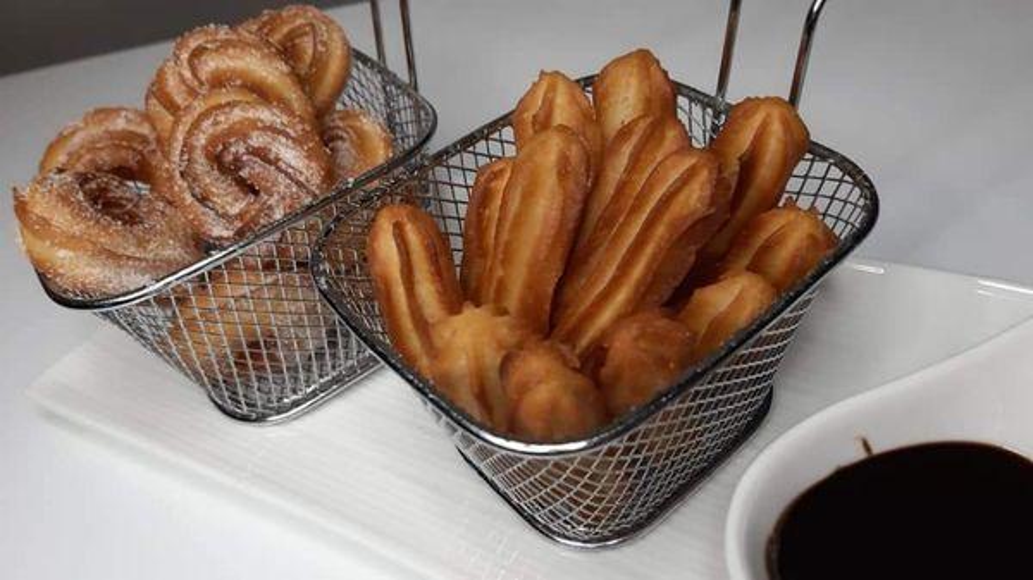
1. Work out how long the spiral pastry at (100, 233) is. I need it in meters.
0.06 meters
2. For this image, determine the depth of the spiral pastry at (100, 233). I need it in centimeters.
46 centimeters
